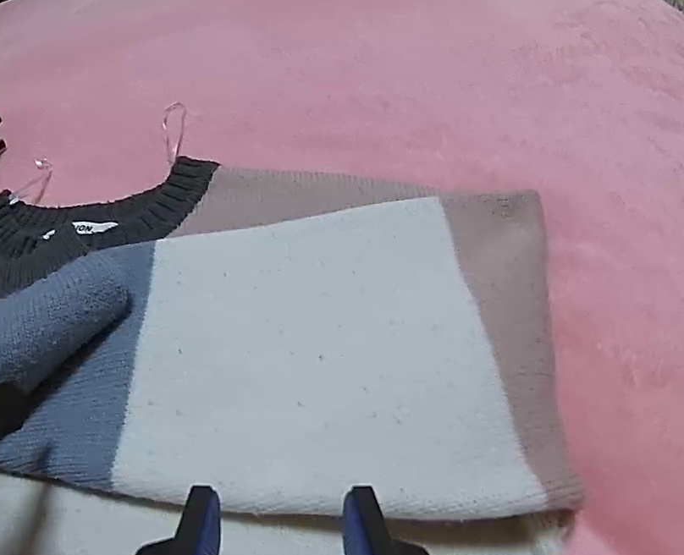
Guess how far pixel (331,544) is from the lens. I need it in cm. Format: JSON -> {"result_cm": 15.5}
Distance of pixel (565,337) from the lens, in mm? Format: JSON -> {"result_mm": 208}
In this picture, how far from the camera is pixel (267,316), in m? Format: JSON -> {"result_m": 0.218}
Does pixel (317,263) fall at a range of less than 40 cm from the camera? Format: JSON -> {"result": true}
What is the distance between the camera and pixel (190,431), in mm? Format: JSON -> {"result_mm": 183}
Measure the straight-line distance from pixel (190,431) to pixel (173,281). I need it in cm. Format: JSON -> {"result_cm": 8.1}
